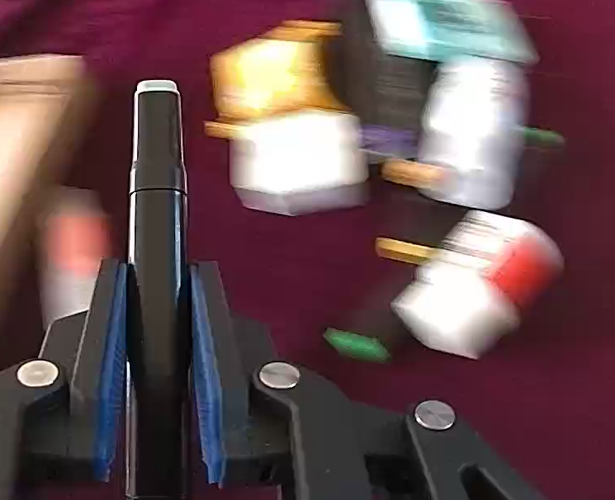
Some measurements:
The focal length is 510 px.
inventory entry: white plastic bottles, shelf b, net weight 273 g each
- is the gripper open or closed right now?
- closed around a black pen
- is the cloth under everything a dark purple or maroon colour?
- yes, it is
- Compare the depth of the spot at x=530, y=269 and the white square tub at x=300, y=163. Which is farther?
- Checking the spot at x=530, y=269 against the white square tub at x=300, y=163, the farther from the camera turns out to be the white square tub.
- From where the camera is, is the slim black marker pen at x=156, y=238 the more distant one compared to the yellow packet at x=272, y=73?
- No
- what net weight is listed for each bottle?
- 273 g
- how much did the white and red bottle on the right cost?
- can't tell its price from a photo.
